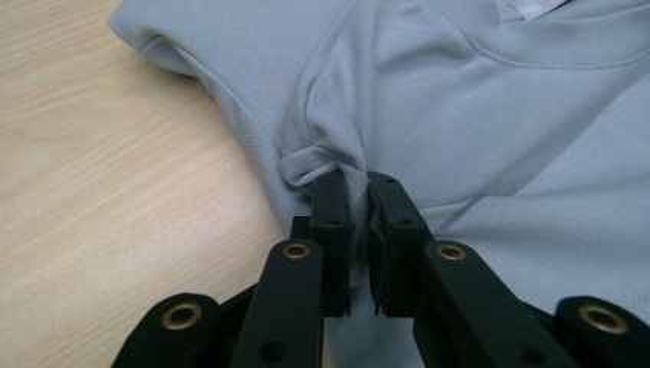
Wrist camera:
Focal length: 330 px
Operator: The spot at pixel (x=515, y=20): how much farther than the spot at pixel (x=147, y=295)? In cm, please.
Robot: 5.0cm
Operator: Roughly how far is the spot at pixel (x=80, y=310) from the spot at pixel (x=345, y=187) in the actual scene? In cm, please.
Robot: 9.5cm
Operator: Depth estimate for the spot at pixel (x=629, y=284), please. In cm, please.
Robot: 9.1cm
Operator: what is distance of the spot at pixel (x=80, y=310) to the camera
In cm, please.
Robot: 10.7cm
